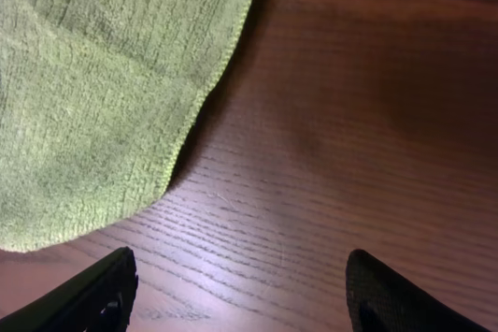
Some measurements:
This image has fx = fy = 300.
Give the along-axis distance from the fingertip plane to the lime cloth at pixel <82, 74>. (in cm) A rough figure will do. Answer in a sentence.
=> The forward distance from the fingertips along the gripper's pointing direction to the lime cloth at pixel <82, 74> is 11cm.
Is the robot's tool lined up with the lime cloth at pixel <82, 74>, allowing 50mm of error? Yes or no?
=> no
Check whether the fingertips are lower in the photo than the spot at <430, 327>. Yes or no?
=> No.
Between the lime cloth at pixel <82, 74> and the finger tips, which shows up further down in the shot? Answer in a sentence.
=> In the shot, the finger tips appear further down.
